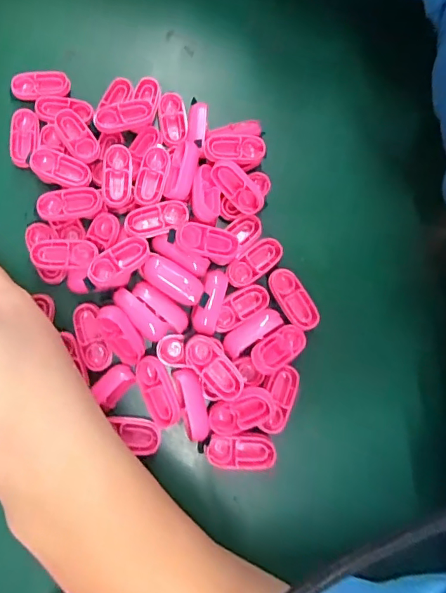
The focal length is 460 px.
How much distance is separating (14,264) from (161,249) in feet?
0.298

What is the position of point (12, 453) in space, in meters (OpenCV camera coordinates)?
(-0.080, 0.055, 0.177)

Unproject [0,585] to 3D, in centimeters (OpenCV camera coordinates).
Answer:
(-11.0, 13.4, 24.2)

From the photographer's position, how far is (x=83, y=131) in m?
0.233

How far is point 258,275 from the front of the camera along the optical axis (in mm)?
255

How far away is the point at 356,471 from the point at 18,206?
24.8 cm

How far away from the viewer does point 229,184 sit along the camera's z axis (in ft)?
0.806

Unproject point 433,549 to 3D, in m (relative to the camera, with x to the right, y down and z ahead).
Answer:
(0.093, 0.110, 0.258)

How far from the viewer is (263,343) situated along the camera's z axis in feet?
0.806

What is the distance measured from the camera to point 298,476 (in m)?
0.274

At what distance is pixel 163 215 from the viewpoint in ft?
0.777

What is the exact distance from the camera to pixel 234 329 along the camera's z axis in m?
0.250

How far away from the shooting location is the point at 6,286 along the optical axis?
0.657 ft

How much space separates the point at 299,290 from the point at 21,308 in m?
0.143

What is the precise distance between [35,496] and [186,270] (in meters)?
0.119

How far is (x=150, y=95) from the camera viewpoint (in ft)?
0.832

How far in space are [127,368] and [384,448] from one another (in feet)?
0.465
